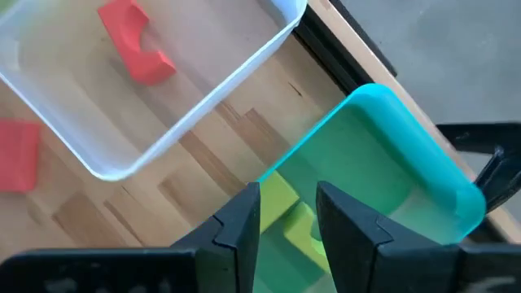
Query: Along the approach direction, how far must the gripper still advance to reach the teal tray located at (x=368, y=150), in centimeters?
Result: 13.2 centimeters
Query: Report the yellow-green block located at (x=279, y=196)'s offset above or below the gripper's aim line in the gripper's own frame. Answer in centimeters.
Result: 5.6 centimeters down
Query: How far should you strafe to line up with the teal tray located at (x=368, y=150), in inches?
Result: 3.3 inches to the right
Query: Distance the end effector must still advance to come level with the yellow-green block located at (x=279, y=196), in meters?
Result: 0.091 meters
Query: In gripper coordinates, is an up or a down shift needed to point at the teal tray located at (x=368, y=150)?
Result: down
